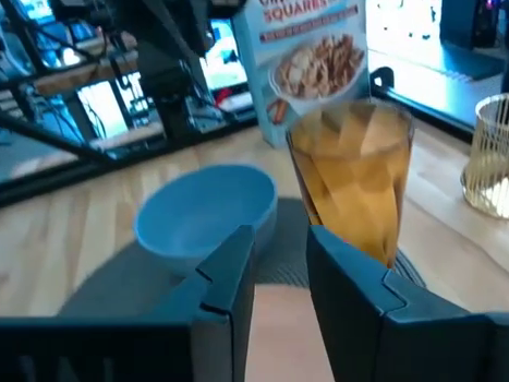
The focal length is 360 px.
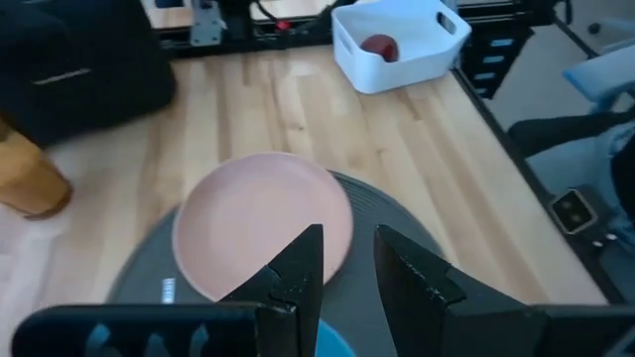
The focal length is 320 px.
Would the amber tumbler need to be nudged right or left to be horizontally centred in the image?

right

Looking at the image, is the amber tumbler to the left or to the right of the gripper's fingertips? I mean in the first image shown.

right

